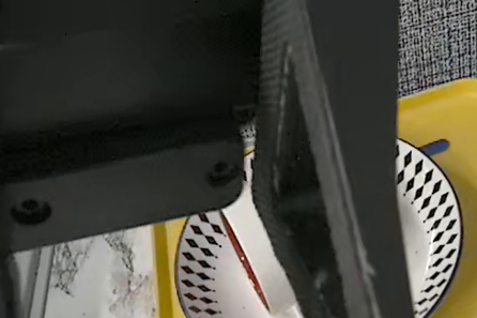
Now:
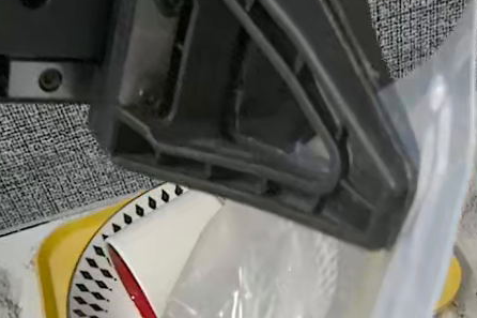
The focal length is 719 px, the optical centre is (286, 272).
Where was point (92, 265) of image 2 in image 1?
[203, 219]
